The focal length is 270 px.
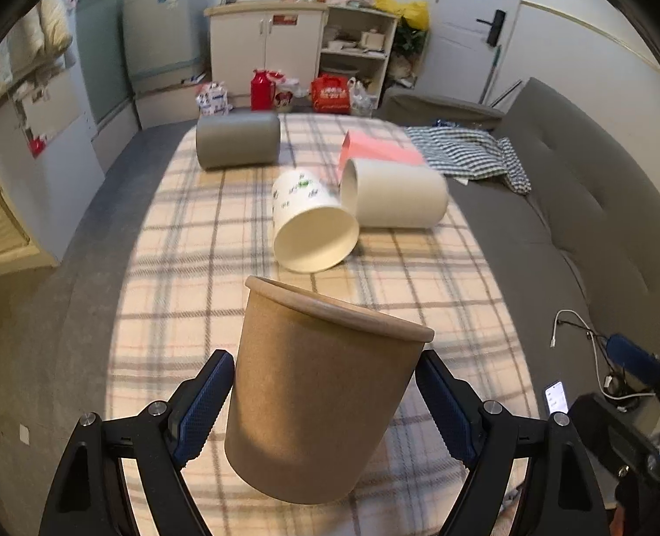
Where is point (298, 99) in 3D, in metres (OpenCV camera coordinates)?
(-0.211, -1.173, 1.596)

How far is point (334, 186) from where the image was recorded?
0.319 meters

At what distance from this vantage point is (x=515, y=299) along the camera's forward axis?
0.521m

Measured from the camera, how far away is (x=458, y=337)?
0.730 ft

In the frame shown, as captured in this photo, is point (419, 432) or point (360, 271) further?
point (360, 271)

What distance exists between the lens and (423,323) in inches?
8.94

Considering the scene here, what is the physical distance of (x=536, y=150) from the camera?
71.9 cm

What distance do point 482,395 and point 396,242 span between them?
176 mm

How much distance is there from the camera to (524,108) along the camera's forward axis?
0.732 m

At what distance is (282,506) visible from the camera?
0.129 m

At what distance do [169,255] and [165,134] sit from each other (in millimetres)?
1663

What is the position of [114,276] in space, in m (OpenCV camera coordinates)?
(-0.773, 0.019, 0.741)

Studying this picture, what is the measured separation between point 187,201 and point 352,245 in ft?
0.652

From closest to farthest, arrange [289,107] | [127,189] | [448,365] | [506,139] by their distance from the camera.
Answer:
1. [448,365]
2. [506,139]
3. [127,189]
4. [289,107]

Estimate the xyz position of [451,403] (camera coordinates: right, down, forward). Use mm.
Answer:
(40, 44, 74)

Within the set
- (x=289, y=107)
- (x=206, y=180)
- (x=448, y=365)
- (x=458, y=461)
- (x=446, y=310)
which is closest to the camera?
(x=458, y=461)

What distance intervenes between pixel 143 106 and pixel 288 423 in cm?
208.9

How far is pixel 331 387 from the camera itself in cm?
7.9

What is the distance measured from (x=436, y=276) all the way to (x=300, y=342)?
21.5cm

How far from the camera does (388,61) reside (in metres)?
1.604

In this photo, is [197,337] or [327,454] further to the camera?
[197,337]

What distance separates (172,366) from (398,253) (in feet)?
0.766

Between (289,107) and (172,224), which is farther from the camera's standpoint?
(289,107)
